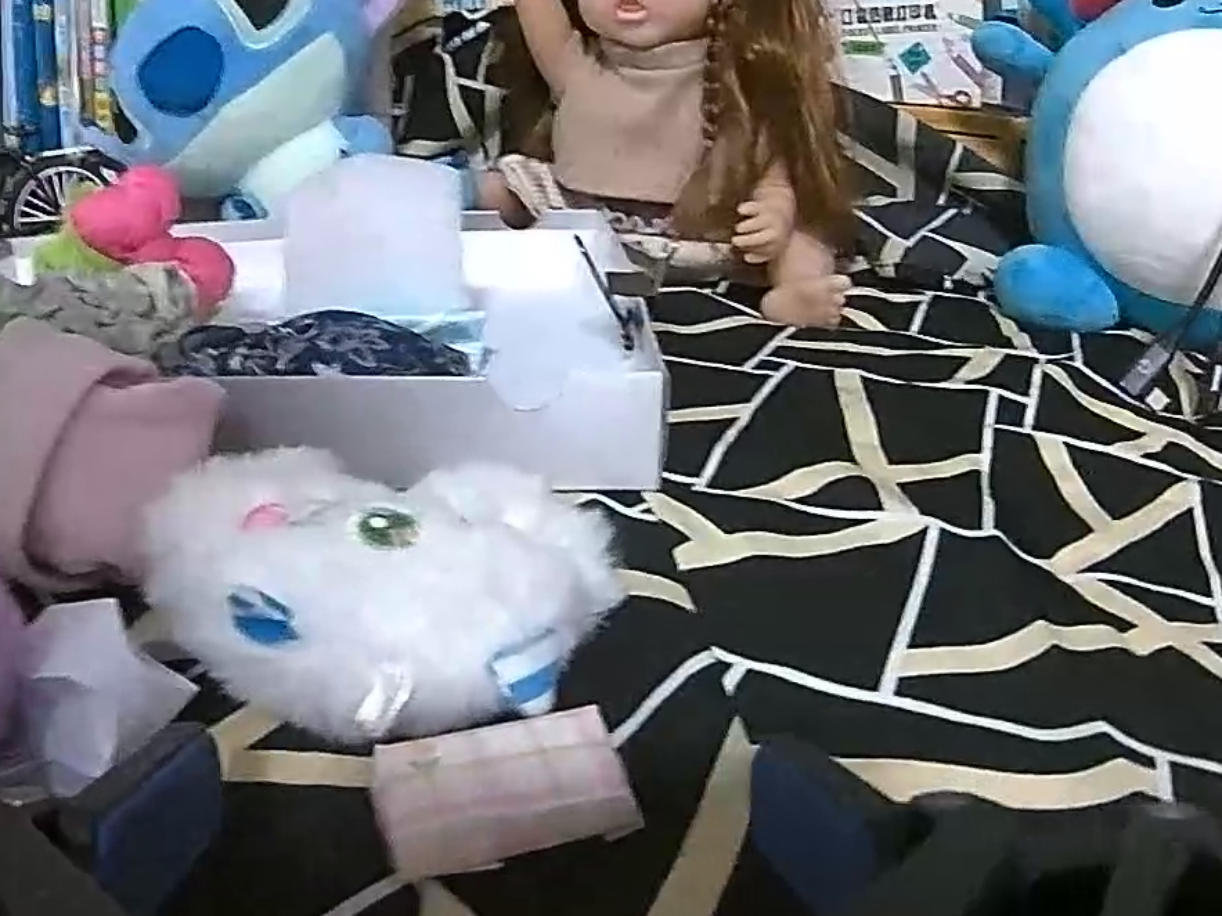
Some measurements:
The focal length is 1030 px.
How wide is the white plush at column 350, row 606, so I know how far to open the claw? No need to be exact. Tell me briefly.
My estimate is 49mm.

What's the physical length of the white plush at column 350, row 606? No need to be exact. Tell me briefly.
I'd guess 91mm.

Give me the depth of the box at column 588, row 419. No need to be exact. Tell me briefly.
278mm.

